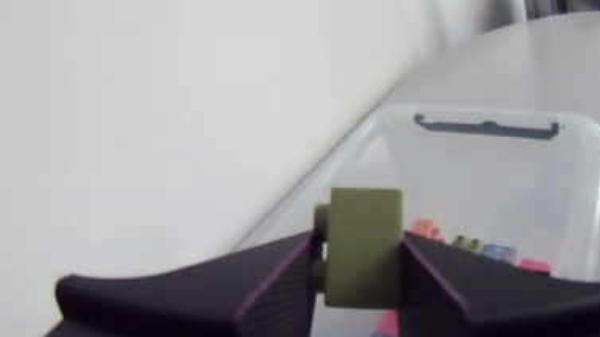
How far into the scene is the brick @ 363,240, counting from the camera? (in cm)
10
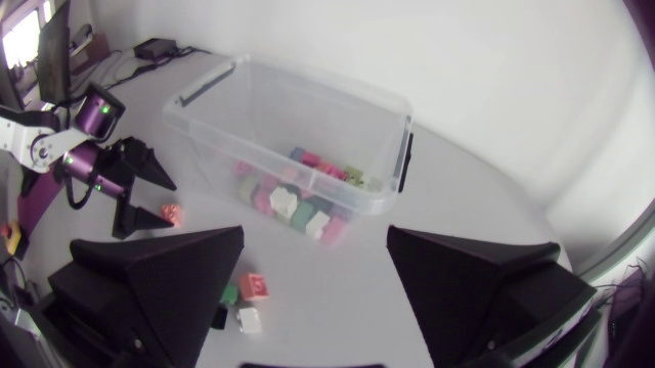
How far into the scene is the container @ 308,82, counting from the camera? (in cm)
33
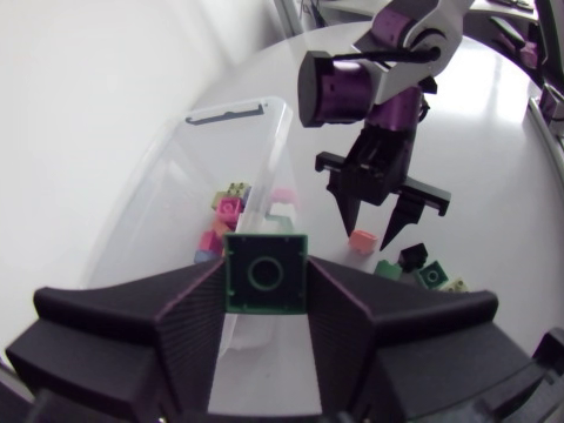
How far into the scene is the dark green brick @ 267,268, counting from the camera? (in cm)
10
